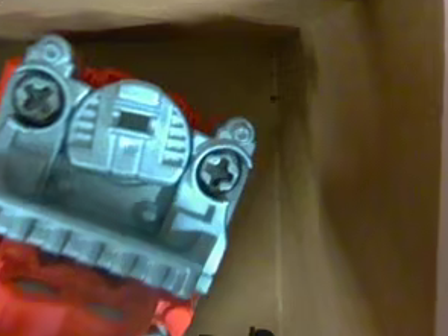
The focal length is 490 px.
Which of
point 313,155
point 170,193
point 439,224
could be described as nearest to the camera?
point 439,224

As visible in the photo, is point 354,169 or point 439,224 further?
point 354,169

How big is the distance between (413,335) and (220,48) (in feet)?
0.342

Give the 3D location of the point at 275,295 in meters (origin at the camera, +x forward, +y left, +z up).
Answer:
(0.175, -0.018, -0.045)

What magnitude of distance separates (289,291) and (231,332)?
0.026 metres

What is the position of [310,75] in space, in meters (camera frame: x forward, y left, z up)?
(0.139, -0.024, 0.026)

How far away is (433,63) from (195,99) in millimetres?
92

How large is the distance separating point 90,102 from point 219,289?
0.309ft

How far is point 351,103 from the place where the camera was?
0.113 metres

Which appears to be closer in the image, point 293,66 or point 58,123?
point 58,123

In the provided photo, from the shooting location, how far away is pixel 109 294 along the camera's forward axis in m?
0.099

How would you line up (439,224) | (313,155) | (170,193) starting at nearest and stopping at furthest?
(439,224) → (170,193) → (313,155)

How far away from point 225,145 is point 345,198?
3.5 centimetres

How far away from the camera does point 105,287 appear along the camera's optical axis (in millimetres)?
99

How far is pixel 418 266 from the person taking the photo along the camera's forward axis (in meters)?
0.090

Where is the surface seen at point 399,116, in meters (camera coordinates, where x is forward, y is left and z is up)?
(0.093, -0.033, 0.010)

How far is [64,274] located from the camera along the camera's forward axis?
97 millimetres

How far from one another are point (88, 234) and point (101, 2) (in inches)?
1.77

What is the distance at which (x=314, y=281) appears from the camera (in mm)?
144

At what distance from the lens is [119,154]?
10.1cm

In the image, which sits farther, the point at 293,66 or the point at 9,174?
the point at 293,66

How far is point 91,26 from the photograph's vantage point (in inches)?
4.83

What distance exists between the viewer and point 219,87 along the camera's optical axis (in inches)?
6.39
